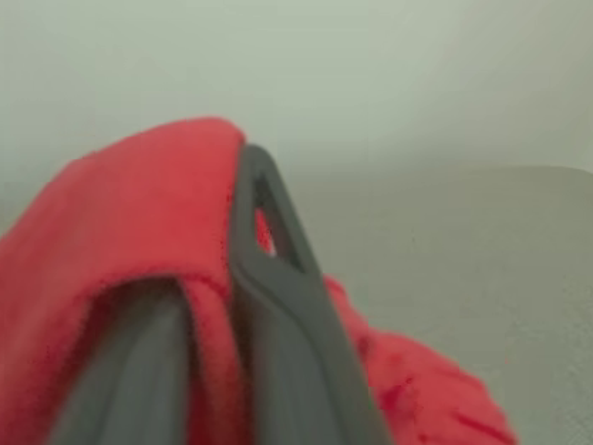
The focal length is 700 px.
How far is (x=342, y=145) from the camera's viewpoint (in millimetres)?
889

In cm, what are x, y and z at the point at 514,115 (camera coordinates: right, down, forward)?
(29.6, -14.8, 101.8)

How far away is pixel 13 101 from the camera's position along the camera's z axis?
63.6 cm

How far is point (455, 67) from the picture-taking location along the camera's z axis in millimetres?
904

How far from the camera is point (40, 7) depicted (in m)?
0.594

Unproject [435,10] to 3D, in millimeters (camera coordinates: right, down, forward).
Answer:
(158, -244, 831)

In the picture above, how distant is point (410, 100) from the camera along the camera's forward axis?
0.898 m

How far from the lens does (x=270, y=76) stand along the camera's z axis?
76.8 centimetres

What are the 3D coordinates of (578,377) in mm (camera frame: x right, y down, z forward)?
(204, 114, 552)

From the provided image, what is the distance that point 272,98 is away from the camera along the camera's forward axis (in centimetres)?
79.0

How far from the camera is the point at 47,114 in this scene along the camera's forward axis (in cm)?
66.1

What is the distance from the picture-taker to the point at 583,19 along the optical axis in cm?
96.6
